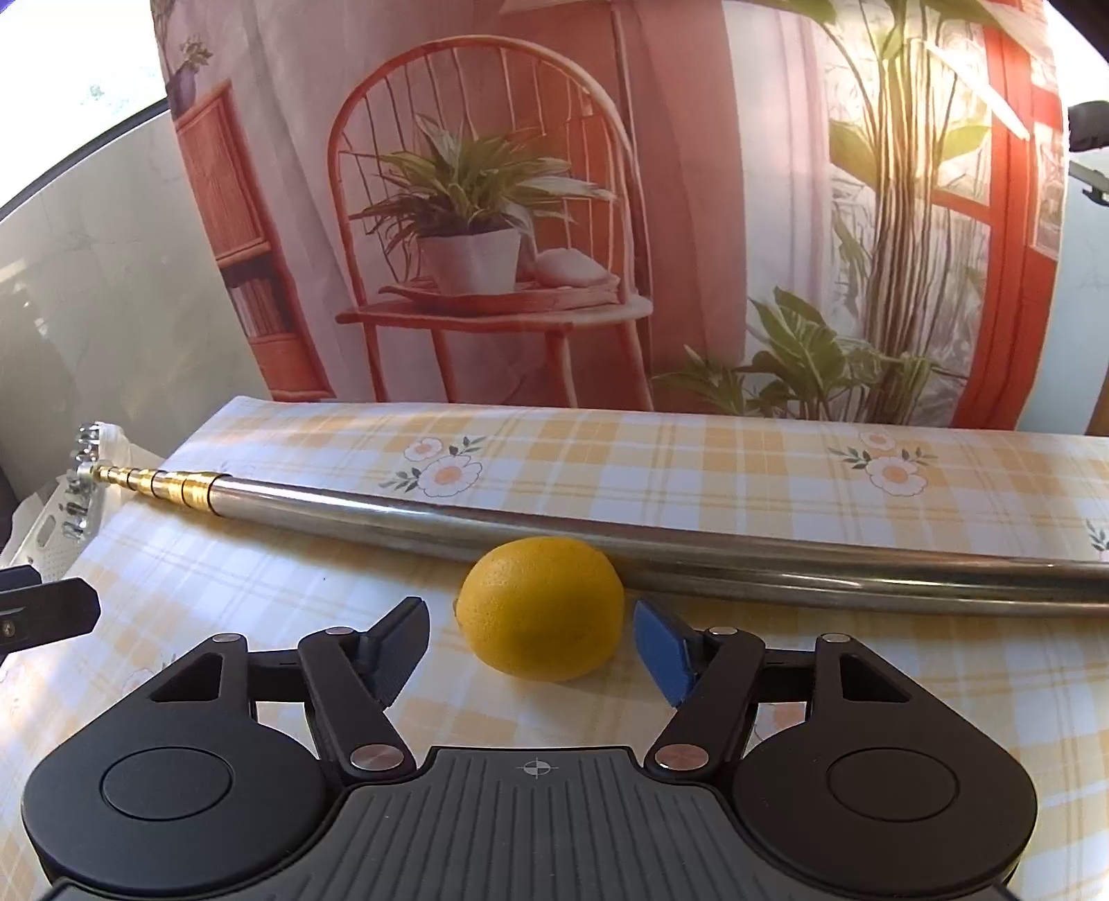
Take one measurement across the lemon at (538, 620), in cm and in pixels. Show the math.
Physical span: about 5.2 cm
Opposite edges: (534, 679), (545, 537)
Apparent span = sqrt((545 - 534)^2 + (679 - 537)^2) = 142 px
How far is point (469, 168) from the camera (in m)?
0.520
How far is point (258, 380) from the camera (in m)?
1.108
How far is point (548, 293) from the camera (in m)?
0.601
